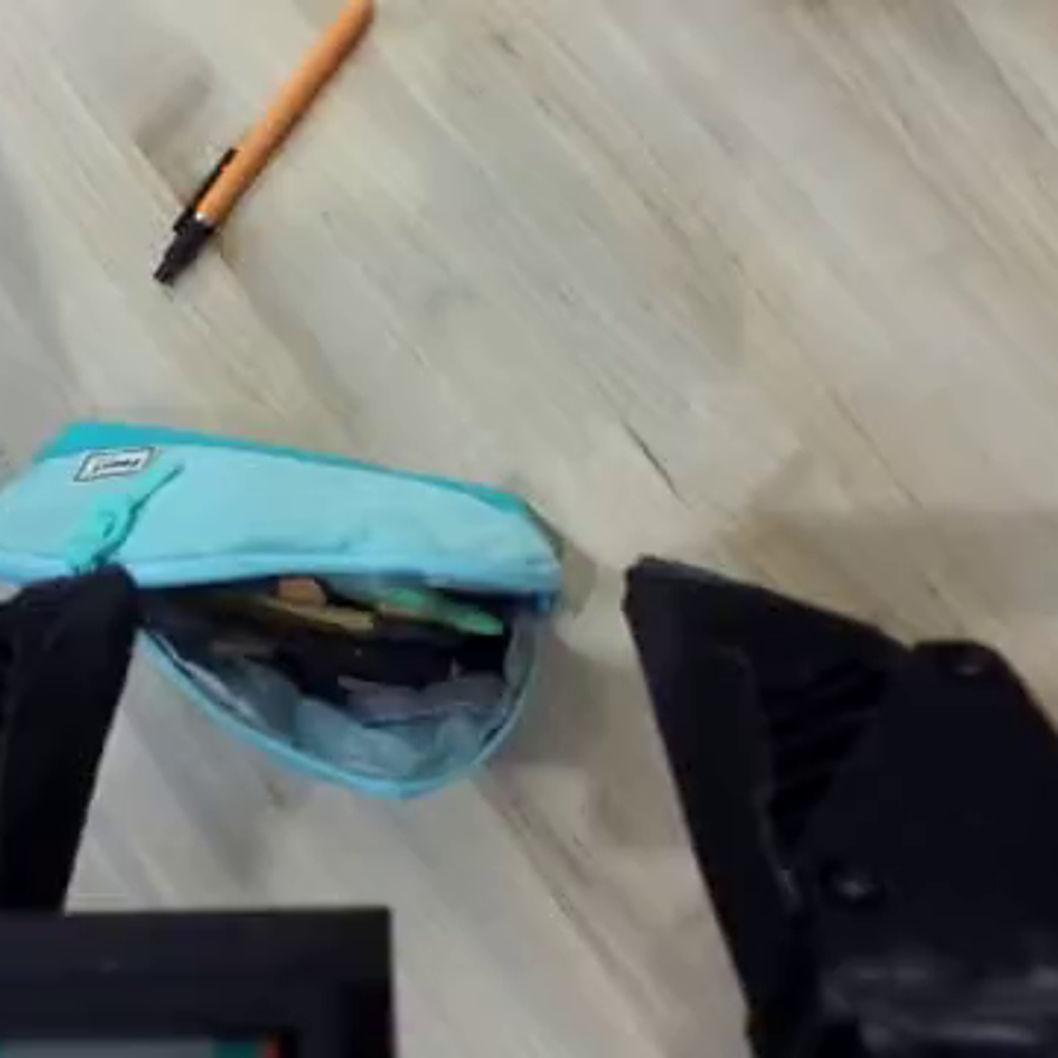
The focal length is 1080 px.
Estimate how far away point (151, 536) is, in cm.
37.7
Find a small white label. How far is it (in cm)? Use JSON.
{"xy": [121, 459], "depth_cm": 42.9}
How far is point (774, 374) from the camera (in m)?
0.40
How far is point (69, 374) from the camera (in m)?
0.49
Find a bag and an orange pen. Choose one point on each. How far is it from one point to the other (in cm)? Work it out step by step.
Bag: at (365, 680), depth ≈ 40.8 cm
Orange pen: at (207, 210), depth ≈ 46.0 cm
Gap in the image plane ≈ 20.5 cm
Depth gap = 46.0 − 40.8 = 5.2 cm
Distance = √(gap in the image plane² + depth gap²) = √(20.5² + 5.2²) = 21.1 cm
